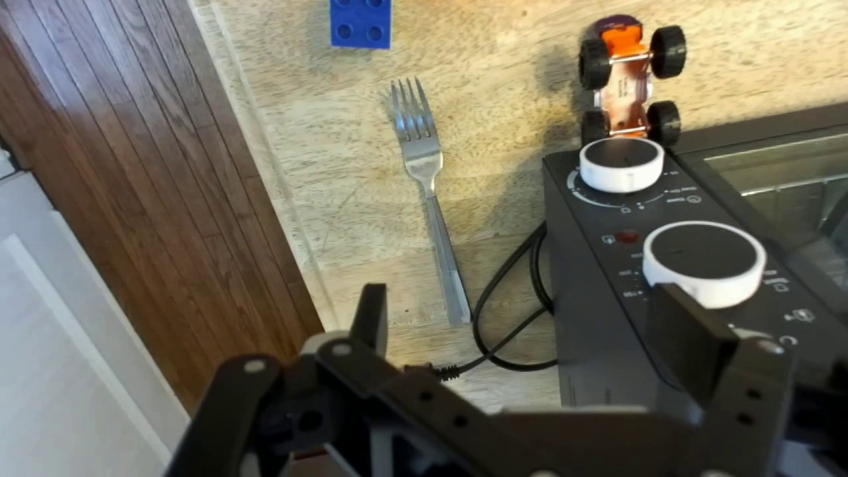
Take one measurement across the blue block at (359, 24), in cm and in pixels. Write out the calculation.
Real size ≈ 3.1 cm
Opposite edges: (330, 24), (390, 24)
Size in the image = 390 − 330 = 60 px
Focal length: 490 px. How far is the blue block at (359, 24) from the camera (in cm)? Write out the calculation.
Distance from the camera = focal length × real size / size in the image = 490 × 3.1 / 60 = 25.3 cm
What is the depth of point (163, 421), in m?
1.606
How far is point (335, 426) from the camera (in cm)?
11.6
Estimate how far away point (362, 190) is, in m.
0.348
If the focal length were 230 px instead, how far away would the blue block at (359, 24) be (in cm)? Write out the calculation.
Distance from the camera = focal length × real size / size in the image = 230 × 3.1 / 60 = 11.9 cm
